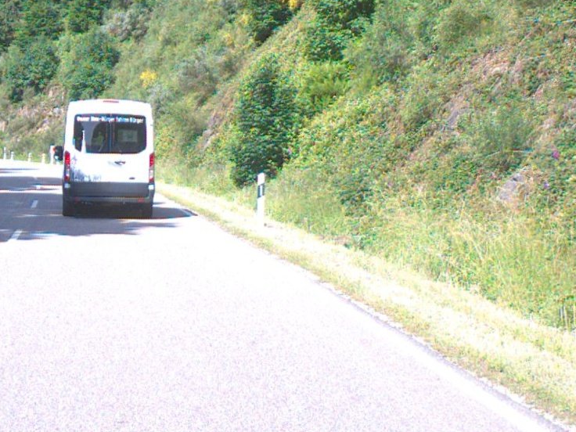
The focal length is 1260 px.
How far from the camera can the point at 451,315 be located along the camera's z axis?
11.5 m

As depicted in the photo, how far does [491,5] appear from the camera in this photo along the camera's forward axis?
29919 millimetres

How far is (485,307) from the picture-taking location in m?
12.7

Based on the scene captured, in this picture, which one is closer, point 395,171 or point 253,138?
point 395,171

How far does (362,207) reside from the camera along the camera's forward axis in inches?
887

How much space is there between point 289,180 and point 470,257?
62.8ft

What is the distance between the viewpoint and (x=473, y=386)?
8.63m

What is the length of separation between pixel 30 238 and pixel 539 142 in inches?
345

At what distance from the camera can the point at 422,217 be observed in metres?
21.7

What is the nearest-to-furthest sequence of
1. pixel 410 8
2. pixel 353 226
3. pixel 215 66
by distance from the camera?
pixel 353 226 → pixel 410 8 → pixel 215 66

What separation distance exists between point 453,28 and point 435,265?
1483cm

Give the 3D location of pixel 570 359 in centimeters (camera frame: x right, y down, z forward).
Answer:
(210, 102, 982)

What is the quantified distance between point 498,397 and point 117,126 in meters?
19.0

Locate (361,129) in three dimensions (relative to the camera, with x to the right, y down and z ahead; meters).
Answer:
(1.91, -2.16, 33.07)

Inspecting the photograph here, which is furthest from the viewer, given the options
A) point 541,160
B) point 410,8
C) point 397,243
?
point 410,8

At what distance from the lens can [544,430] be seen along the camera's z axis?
730 centimetres

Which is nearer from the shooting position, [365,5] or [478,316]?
[478,316]

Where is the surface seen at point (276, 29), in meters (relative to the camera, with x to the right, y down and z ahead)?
(-0.62, -9.50, 67.45)

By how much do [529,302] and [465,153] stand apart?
11.1 meters

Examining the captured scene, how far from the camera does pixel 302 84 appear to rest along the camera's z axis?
4438 centimetres

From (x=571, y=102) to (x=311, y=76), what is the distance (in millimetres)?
21528

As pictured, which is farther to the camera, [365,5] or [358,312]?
[365,5]

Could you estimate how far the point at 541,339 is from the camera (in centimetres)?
1056
